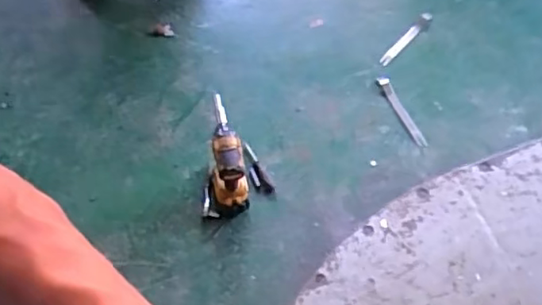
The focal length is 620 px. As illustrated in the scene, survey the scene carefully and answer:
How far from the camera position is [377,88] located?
5.575ft

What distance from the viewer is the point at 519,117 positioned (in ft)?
5.396

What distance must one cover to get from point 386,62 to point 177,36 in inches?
23.02

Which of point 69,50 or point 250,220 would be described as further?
point 69,50

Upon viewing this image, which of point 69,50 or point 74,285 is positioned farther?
point 69,50

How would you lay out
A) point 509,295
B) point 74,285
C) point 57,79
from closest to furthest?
point 74,285 < point 509,295 < point 57,79

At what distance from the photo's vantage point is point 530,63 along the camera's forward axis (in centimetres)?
169.8

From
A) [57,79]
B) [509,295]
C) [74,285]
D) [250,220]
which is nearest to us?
[74,285]

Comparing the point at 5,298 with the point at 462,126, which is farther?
the point at 462,126

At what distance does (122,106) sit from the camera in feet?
5.392

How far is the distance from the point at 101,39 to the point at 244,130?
49.3 centimetres

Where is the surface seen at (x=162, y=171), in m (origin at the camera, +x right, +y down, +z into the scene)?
(-0.277, 0.050, 1.576)

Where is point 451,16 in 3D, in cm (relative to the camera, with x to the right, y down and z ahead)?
(51.3, -38.8, 180.2)

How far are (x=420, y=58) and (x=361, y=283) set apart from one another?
756 mm

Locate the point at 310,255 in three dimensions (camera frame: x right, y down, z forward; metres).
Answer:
(0.093, 0.242, 1.462)

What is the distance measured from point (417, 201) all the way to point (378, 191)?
0.198 metres

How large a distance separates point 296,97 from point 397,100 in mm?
269

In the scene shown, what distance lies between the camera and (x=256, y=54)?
5.676 ft

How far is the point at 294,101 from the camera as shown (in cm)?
167.6

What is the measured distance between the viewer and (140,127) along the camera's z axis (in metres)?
1.640

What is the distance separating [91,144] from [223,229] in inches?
16.88

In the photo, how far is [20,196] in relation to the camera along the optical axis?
331 millimetres

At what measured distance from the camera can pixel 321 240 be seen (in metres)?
1.479
